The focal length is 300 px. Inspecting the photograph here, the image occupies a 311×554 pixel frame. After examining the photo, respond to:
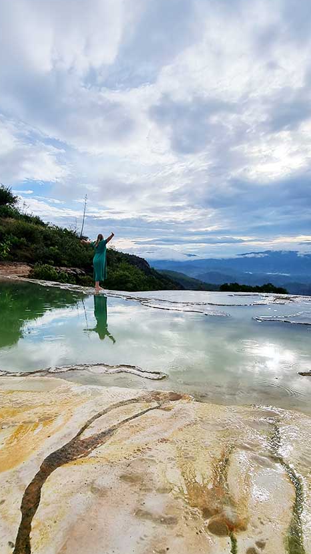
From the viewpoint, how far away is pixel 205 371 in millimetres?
3132

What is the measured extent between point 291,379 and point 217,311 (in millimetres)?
3538

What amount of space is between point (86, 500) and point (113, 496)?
0.12 meters

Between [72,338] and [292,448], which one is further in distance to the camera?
[72,338]

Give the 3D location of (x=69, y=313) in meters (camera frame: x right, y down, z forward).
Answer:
(-1.73, 0.73, 5.87)

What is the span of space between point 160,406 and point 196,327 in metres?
2.80

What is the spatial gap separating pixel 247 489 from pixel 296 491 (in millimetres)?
236

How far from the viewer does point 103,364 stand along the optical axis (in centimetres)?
323

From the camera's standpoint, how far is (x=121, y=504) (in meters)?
1.34

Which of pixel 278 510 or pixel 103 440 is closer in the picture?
pixel 278 510

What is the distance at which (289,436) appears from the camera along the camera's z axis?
6.52 feet

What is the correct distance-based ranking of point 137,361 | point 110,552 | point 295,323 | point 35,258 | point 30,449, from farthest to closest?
1. point 35,258
2. point 295,323
3. point 137,361
4. point 30,449
5. point 110,552

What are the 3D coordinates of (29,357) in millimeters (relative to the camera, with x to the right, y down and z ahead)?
(-1477, 948, 3389)

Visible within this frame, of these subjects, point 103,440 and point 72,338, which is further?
point 72,338

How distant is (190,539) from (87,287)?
929 cm

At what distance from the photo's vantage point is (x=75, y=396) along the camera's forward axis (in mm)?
2394

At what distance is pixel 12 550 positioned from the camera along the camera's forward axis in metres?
1.09

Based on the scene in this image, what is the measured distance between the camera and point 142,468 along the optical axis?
1.59 m

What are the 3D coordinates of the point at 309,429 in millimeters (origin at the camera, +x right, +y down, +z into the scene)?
(1043, 1039, 2078)

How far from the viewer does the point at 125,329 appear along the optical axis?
4793 mm

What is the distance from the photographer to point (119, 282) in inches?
532

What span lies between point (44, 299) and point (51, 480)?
6.32m

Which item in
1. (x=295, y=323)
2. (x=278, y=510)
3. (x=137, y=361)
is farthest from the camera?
(x=295, y=323)
